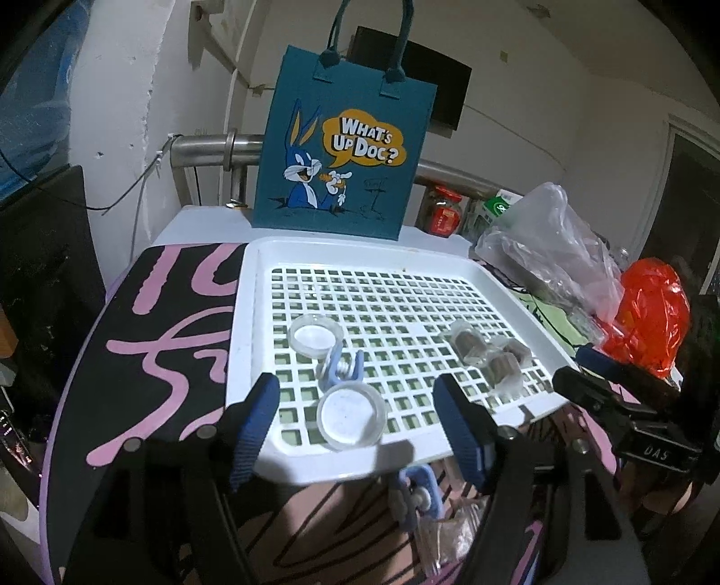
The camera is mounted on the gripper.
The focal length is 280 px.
Is the white perforated tray at (480, 291) further back in the scene than the round lidded cup at (351, 416)? yep
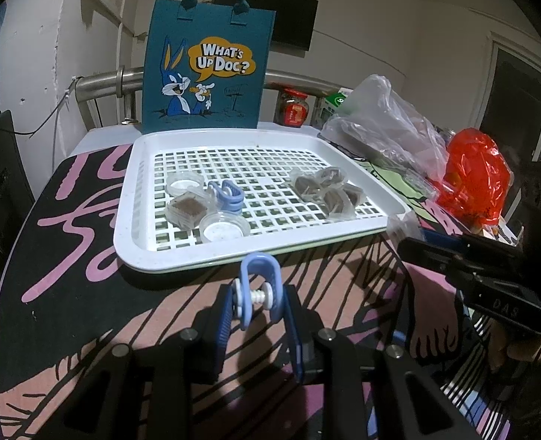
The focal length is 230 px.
Is the clips at (228, 200) further back in the scene than pixel (404, 166)? nope
